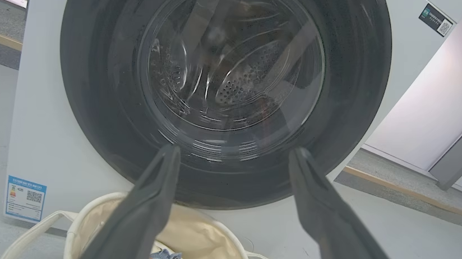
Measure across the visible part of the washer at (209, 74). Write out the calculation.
Physical span: about 64.4 cm
Edge pixels: (19, 74), (417, 74)
Span in pixels = 417 - 19 = 398 px
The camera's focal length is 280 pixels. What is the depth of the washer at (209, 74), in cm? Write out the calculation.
Depth = focal length * physical span / span in pixels = 280 * 64.4 / 398 = 45.3 cm
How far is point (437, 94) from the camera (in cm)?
172.2
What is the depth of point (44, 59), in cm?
38.9
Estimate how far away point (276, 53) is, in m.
0.472
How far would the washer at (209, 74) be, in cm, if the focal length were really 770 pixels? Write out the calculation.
Depth = focal length * physical span / span in pixels = 770 * 64.4 / 398 = 124.6 cm
